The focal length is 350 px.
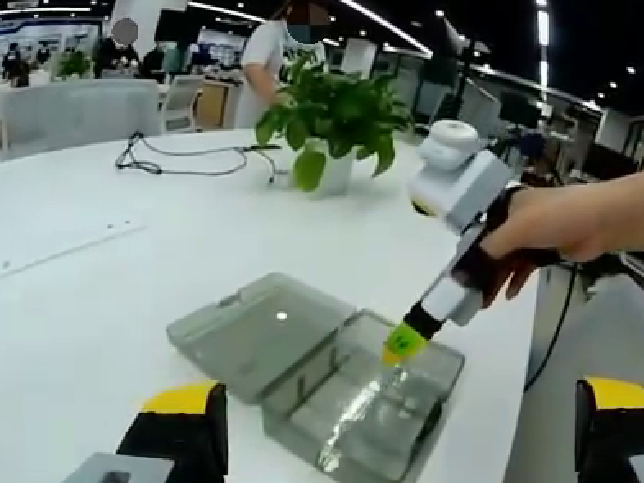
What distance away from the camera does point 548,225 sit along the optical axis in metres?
0.199

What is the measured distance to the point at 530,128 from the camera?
4.449 meters

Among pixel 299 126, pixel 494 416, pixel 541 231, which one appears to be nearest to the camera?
pixel 541 231

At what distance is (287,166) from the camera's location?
0.962 metres

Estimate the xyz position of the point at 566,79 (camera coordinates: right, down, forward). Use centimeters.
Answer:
(396.0, -279.9, 426.7)

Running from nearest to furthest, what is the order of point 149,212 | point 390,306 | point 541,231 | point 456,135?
point 541,231, point 456,135, point 390,306, point 149,212

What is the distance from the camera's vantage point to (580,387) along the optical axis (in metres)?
0.081

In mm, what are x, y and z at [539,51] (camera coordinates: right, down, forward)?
(3277, -3069, 4047)

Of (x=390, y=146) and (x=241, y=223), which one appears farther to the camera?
(x=390, y=146)

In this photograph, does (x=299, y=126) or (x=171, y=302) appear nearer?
(x=171, y=302)

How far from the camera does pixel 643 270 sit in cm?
156.1

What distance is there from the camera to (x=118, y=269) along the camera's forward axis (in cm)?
40.1

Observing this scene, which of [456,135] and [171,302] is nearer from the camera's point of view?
[456,135]

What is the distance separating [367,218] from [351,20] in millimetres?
5701

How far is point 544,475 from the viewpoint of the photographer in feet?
0.670

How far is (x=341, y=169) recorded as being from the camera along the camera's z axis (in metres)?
0.783

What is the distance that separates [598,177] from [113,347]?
13.001 feet

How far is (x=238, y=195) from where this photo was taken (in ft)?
2.297

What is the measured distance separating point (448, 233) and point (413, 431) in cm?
53.0

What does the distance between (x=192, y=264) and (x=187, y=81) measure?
271.0cm

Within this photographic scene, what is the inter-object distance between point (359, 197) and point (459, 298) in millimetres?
628

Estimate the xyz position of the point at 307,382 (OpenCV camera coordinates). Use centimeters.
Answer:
(-1.7, 12.2, 28.6)

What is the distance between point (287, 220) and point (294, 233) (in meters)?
0.052
